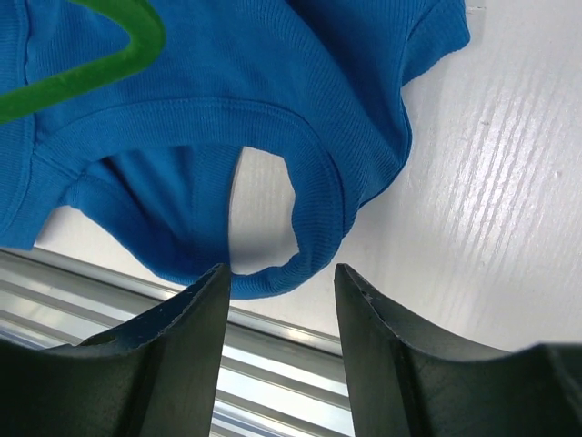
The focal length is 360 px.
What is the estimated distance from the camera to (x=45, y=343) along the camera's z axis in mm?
292

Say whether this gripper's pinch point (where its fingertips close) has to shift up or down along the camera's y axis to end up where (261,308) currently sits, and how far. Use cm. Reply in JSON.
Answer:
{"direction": "down", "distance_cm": 3.4}

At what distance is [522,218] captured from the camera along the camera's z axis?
162mm

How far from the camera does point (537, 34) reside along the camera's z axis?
0.464 ft

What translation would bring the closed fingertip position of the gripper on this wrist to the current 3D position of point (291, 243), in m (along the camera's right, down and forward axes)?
(0.004, -0.008, 0.052)

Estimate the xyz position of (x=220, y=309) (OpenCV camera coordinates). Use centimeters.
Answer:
(-2.4, 3.0, 12.2)

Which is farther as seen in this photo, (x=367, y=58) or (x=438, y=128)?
(x=438, y=128)

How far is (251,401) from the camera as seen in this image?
0.804ft

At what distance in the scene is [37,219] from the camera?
229mm

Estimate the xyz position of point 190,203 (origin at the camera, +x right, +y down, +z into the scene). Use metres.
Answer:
(-0.058, -0.011, 0.207)

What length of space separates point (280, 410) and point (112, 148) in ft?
0.644

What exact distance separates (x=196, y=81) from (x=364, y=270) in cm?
13.2

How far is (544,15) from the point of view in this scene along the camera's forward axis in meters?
0.139

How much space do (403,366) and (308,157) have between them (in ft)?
0.353

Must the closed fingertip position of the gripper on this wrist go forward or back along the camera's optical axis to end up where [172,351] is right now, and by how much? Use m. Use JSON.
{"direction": "back", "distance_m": 0.076}

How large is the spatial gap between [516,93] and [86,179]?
0.231 m

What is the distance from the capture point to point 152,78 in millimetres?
182

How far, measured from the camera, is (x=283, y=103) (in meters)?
0.169

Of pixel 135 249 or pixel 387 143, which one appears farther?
pixel 135 249

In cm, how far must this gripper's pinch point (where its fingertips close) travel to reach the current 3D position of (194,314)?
6.2

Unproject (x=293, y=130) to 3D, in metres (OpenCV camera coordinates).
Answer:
(0.001, -0.043, 0.168)

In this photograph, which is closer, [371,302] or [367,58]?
[371,302]

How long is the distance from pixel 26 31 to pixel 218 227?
14.1 cm

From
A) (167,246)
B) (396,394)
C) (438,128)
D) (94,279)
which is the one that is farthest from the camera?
(94,279)

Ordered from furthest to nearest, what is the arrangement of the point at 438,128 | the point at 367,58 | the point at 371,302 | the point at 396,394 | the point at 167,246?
the point at 167,246 → the point at 438,128 → the point at 367,58 → the point at 371,302 → the point at 396,394

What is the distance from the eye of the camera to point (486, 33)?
0.146 metres

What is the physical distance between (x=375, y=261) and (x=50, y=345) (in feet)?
0.904
